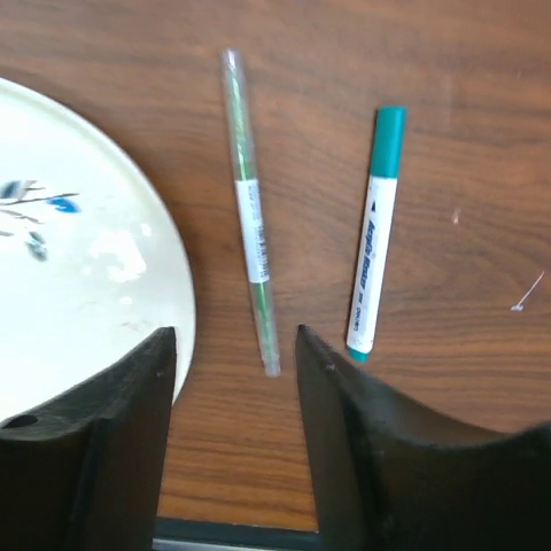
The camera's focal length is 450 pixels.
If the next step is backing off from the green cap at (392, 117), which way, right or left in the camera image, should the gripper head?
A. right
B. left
B
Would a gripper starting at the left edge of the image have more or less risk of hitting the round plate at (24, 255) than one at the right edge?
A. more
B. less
A
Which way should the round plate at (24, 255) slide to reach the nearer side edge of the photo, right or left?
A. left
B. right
A
